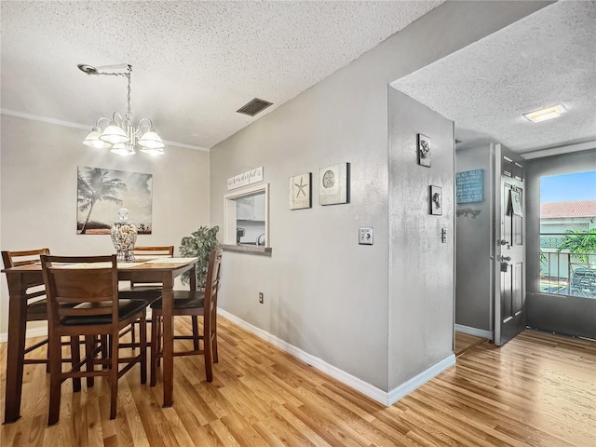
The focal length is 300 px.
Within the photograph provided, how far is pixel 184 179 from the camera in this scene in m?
4.44

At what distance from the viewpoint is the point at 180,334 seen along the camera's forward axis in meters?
3.39

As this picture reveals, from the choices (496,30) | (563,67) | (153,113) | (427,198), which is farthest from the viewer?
(153,113)

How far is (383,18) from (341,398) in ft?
8.26

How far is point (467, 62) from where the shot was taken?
5.75ft

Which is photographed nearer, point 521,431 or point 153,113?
point 521,431

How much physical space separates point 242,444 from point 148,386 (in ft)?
3.29

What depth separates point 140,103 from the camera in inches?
120

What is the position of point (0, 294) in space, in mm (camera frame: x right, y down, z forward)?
(-3229, 773, 3203)

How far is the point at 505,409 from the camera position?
193cm

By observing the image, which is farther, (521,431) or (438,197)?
(438,197)

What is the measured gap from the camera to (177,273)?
2061 mm

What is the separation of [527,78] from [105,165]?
4.38 meters

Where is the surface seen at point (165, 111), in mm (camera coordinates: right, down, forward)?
(-1454, -1230, 3234)

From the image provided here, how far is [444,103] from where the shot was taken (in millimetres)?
2299

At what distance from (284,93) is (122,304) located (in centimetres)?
225

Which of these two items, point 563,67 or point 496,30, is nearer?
point 496,30

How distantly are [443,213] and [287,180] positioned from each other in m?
1.47

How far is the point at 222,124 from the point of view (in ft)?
11.9

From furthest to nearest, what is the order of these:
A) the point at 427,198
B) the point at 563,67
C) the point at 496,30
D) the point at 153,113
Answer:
the point at 153,113
the point at 427,198
the point at 563,67
the point at 496,30

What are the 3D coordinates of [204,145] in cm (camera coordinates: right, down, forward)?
(-143, -119, 452)

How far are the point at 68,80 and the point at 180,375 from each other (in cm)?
270

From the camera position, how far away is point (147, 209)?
410 centimetres
